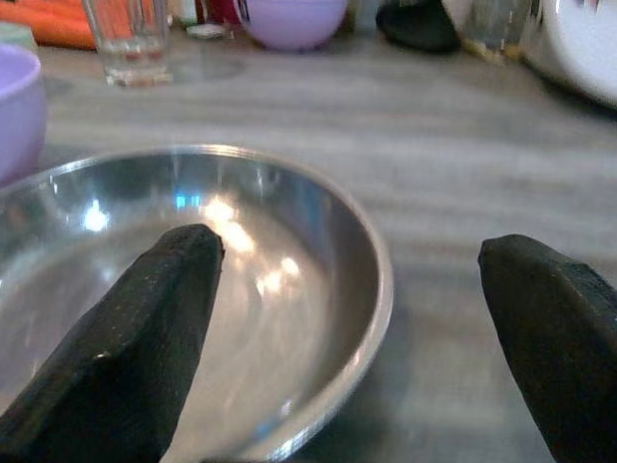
[request] From where this photo was taken, how far away is the shallow steel dish at x=290, y=290 (inches)? Leave out the unit.
[reply] 6.0
[request] checking depth order, the spot at pixel x=64, y=271 or the spot at pixel x=154, y=142 nearer the camera?
[reply] spot at pixel x=64, y=271
[request] Give me the depth of the spot at pixel x=10, y=103. In inches, please. Leave out the unit.
[reply] 6.1
[request] How far is it from the shallow steel dish at x=290, y=290 over to the spot at pixel x=64, y=271 (inches)? Leave out the unit.
[reply] 3.5
[request] Which is closer: the spot at pixel x=409, y=409, the spot at pixel x=548, y=341?
[reply] spot at pixel x=548, y=341
[request] Estimate depth: the spot at pixel x=410, y=133. In inches, please. Leave out the unit.
[reply] 11.6
[request] Find the distance between the spot at pixel x=161, y=49 and the camera. In inches, please. Leave out the unit.
[reply] 13.8
